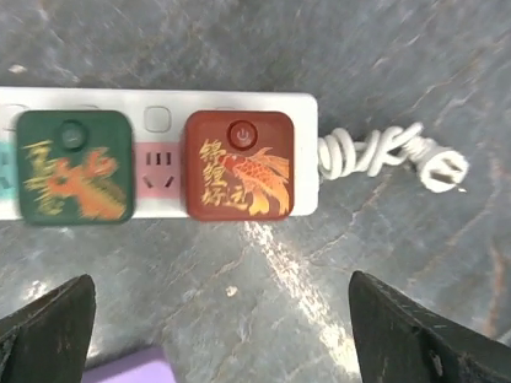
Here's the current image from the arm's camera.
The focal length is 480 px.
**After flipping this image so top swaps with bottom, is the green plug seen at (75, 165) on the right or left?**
left

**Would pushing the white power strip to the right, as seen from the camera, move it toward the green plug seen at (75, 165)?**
no

